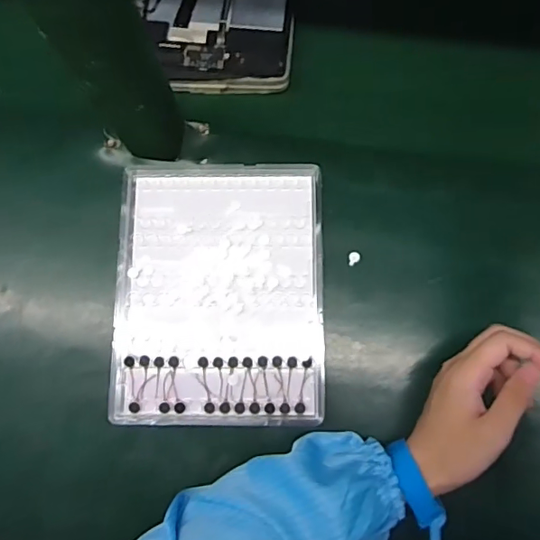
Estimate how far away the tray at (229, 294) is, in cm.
43.0
